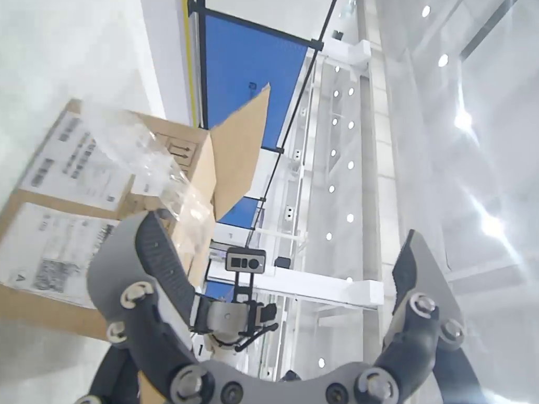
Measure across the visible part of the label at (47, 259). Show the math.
Actual size ≈ 7.5 cm
Opposite edges: (38, 294), (61, 212)
Size in pixels = √((61 − 38)² + (294 − 212)²) = 85 px
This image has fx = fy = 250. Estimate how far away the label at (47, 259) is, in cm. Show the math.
Distance from the camera = focal length × actual size ÷ size in pixels = 250 × 7.5 ÷ 85 = 22.1 cm
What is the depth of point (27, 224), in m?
0.216
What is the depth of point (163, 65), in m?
1.850
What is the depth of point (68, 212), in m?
0.229
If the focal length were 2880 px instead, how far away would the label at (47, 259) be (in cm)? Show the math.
Distance from the camera = focal length × actual size ÷ size in pixels = 2880 × 7.5 ÷ 85 = 254.1 cm
